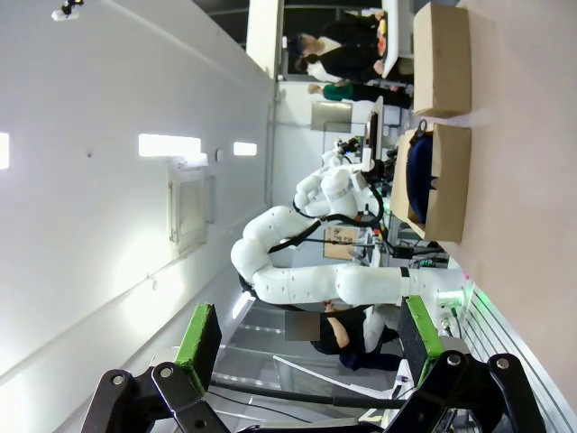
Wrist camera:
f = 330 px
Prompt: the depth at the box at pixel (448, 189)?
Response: Roughly 2.0 feet.

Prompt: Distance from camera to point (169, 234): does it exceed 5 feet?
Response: Yes

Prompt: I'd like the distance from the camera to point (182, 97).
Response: Somewhere near 9.1 feet.

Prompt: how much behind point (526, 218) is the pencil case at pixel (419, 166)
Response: Approximately 1.1 feet.

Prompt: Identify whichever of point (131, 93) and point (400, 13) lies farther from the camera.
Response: Farther: point (131, 93)

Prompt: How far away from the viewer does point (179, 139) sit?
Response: 9.4 feet, roughly.

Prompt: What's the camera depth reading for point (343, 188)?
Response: The camera is 3.7 feet from point (343, 188).

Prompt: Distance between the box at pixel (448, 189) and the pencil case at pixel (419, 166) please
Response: Just about 0.3 feet.

